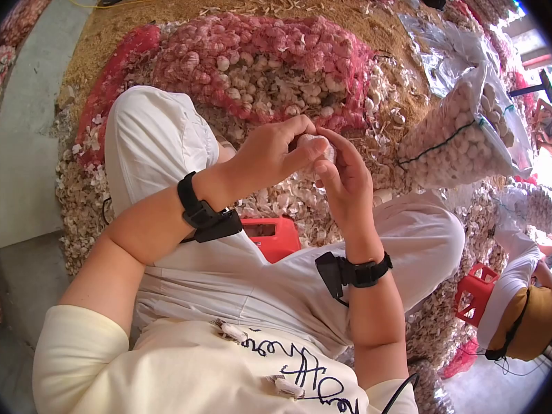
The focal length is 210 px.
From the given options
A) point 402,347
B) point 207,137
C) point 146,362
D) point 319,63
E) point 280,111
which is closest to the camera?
point 146,362

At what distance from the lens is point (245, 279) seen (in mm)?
318

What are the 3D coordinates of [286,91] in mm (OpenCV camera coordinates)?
(37, -369, 607)

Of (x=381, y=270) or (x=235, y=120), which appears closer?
(x=381, y=270)

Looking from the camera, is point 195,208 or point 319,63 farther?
point 319,63

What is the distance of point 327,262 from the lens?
0.941 ft

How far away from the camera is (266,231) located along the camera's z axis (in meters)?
0.665

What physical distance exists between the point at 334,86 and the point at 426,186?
50.8cm

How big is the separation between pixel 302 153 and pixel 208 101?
53.1cm

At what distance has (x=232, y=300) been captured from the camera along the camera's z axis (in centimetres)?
27.4

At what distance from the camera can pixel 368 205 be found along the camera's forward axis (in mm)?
244

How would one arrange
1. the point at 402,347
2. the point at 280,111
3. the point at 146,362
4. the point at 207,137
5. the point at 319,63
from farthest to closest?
1. the point at 280,111
2. the point at 319,63
3. the point at 207,137
4. the point at 402,347
5. the point at 146,362

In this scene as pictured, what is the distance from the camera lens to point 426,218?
0.331m

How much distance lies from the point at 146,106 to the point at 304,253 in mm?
374

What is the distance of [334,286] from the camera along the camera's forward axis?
0.292 metres

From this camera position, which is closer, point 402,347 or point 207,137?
point 402,347

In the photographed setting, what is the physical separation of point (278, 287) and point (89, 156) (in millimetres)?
827

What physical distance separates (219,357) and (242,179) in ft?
0.628

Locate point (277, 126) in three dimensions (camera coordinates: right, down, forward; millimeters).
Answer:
(2, -91, 231)

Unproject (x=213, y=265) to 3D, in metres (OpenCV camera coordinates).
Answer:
(-0.101, 0.094, 0.327)

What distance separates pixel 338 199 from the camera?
244 millimetres

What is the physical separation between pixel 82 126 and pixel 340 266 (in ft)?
3.525

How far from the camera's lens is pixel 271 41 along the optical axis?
492 mm
